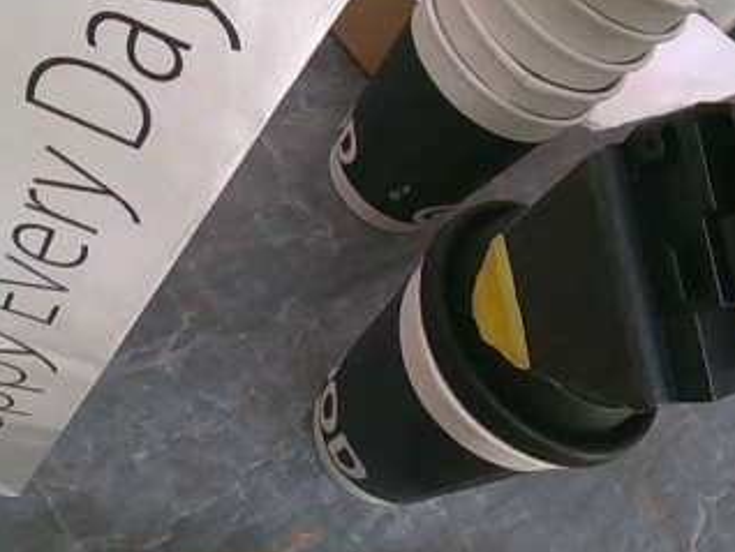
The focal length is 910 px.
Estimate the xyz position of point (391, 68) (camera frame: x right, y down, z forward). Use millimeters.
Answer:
(10, -88, 383)

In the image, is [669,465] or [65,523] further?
[669,465]

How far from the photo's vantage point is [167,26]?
127 mm

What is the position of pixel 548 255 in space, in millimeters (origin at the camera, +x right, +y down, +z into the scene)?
(43, -5, 217)

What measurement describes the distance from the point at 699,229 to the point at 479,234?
3.77 inches

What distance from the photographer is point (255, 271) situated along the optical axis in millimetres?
387

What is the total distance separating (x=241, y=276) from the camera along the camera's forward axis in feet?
1.25

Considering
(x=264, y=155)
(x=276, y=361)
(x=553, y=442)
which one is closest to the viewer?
(x=553, y=442)

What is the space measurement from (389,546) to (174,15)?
27.3 centimetres

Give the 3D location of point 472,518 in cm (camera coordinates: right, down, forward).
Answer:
(4.4, 10.2, 38.1)

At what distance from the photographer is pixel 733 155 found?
196 millimetres

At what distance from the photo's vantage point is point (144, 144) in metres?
0.15

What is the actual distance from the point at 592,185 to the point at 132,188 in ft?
0.34

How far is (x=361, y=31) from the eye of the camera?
47.3 cm

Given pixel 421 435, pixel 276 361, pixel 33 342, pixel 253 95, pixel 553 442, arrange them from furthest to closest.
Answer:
pixel 276 361, pixel 421 435, pixel 553 442, pixel 33 342, pixel 253 95

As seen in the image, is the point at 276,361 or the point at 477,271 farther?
the point at 276,361

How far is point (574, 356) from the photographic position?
8.43 inches

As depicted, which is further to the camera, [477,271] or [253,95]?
[477,271]

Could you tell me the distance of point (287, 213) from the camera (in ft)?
1.35

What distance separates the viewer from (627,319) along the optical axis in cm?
20.1

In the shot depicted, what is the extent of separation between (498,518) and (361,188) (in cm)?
15.9

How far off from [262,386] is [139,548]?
0.267ft

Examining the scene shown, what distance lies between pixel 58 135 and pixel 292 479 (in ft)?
0.74
